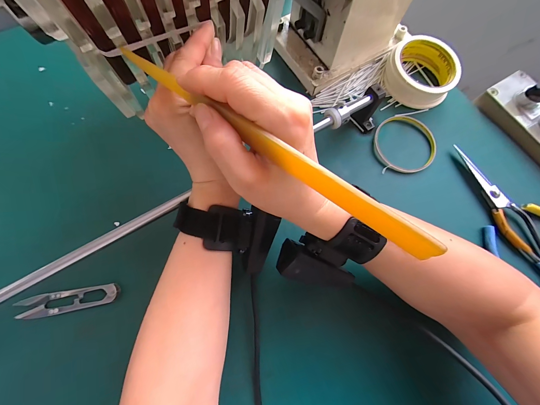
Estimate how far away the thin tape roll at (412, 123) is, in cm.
31.5
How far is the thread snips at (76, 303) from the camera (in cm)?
24.6
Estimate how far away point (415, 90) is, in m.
0.312
